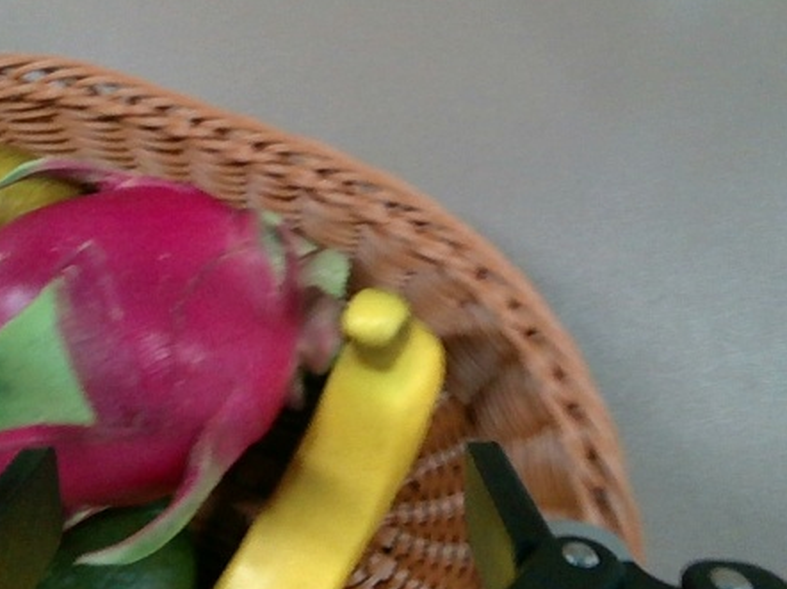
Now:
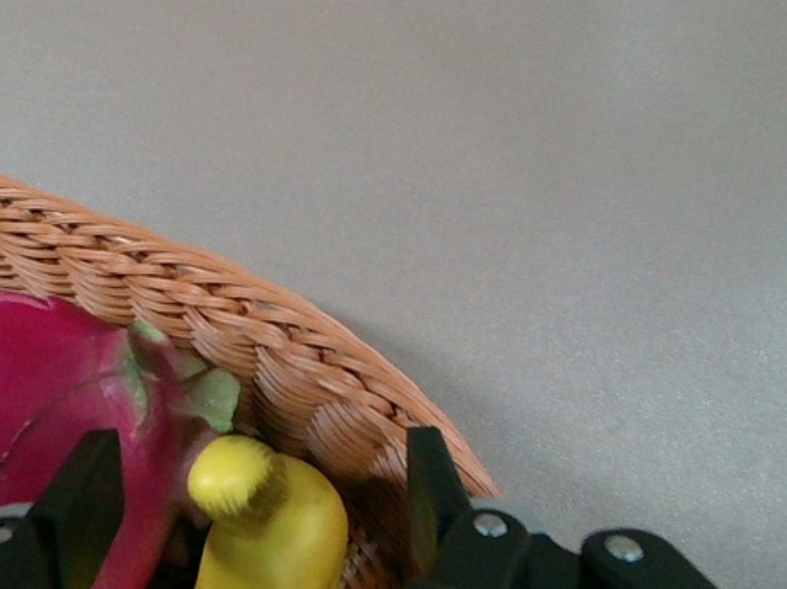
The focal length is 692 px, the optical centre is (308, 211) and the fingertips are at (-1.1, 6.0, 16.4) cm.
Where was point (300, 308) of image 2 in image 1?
[401, 190]
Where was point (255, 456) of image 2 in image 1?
[396, 303]
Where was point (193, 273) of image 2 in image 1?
[306, 161]
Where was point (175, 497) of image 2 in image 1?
[301, 347]
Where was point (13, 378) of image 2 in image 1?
[177, 244]
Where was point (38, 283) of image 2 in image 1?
[157, 173]
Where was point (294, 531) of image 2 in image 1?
[411, 368]
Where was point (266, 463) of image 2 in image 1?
[406, 308]
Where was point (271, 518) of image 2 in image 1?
[397, 355]
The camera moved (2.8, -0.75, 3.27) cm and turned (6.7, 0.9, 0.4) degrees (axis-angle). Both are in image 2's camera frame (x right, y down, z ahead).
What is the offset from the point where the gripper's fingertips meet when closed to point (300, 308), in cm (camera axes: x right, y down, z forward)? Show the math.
In image 1: (401, 190)
Lens distortion: small
Corrected for the turn = (401, 190) rotated by (-6.7, -0.9, -0.4) degrees = (390, 270)
Shift in x = 390 - 300 = 90 px
Pixels from centre = 390 - 308 = 82 px
Depth = (focal length * move right - pixels from centre * move ahead) / shift = (692 * 2.8 - 82 * 3.27) / 90 = (1937.6 - 268.14) / 90 = 1669.46 / 90 = 18.5 cm
Right of the camera = (x - centre x) * depth / focal length = (300 - 308) * 18.5 / 692 = -0.2 cm
Down from the camera = (y - centre y) * depth / focal length = (308 - 211) * 18.5 / 692 = 2.6 cm
Offset = (right, down, depth) - fingertips = (-0.2, 2.6, 18.5) - (-1.1, 6.0, 16.4) = (0.9, -3.4, 2.1) cm
If I closed now, would that point be between the fingertips? no
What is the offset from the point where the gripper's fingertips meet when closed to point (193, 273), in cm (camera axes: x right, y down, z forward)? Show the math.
In image 1: (306, 161)
Lens distortion: small
Corrected for the turn = (306, 161) rotated by (-6.7, -0.9, -0.4) degrees = (295, 242)
Shift in x = 295 - 193 = 102 px
Pixels from centre = 295 - 308 = -13 px
Depth = (focal length * move right - pixels from centre * move ahead) / shift = (692 * 2.8 - (-13) * 3.27) / 102 = (1937.6 - (-42.51)) / 102 = 1980.11 / 102 = 19.4 cm
Right of the camera = (x - centre x) * depth / focal length = (193 - 308) * 19.4 / 692 = -3.2 cm
Down from the camera = (y - centre y) * depth / focal length = (273 - 211) * 19.4 / 692 = 1.7 cm
Offset = (right, down, depth) - fingertips = (-3.2, 1.7, 19.4) - (-1.1, 6.0, 16.4) = (-2.1, -4.3, 3.0) cm
If I closed now, would that point be between the fingertips? no
